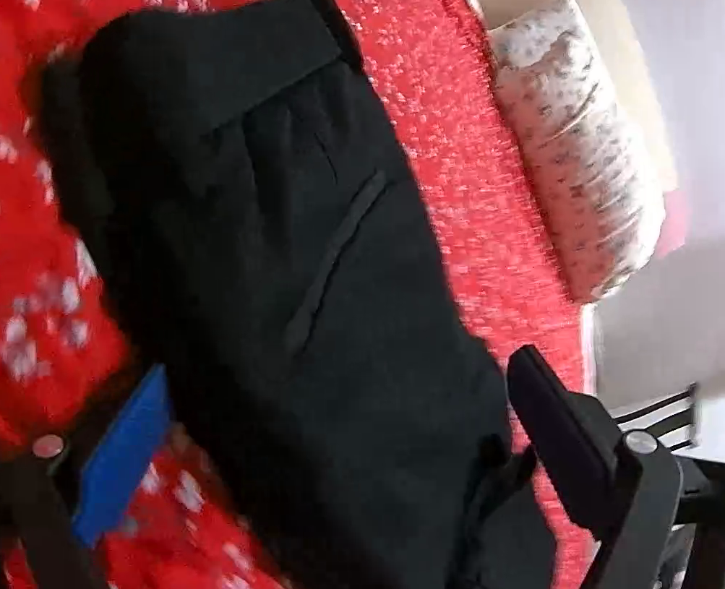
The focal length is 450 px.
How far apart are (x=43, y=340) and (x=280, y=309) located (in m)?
0.075

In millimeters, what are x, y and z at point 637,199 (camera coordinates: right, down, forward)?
(777, -243, 1060)

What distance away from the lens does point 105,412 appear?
0.266 ft

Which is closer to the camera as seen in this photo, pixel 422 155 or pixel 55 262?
pixel 55 262

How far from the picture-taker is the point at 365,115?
0.202 metres

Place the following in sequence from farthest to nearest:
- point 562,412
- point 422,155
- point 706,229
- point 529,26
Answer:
point 706,229 → point 529,26 → point 422,155 → point 562,412

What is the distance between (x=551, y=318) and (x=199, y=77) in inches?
36.90

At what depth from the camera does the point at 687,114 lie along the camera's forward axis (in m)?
1.434

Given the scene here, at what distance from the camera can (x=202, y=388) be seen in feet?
0.388

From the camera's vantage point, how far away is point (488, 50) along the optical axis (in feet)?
3.758

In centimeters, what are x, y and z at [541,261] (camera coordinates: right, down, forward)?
(40.8, -6.6, 95.5)

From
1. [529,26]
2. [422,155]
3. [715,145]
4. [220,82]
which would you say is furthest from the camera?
[715,145]

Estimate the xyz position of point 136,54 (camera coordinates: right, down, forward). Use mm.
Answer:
(-61, -62, 95)

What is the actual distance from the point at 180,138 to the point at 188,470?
95mm

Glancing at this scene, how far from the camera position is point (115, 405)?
8.4 centimetres

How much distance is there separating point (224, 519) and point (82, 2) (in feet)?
0.568

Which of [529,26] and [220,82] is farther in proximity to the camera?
[529,26]

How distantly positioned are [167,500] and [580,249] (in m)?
1.235

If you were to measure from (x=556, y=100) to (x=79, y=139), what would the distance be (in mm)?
1115

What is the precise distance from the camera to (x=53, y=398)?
84 mm

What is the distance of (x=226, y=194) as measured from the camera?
0.120 metres

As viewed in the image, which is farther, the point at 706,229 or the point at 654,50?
the point at 706,229

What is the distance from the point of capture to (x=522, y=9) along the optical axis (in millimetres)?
1310
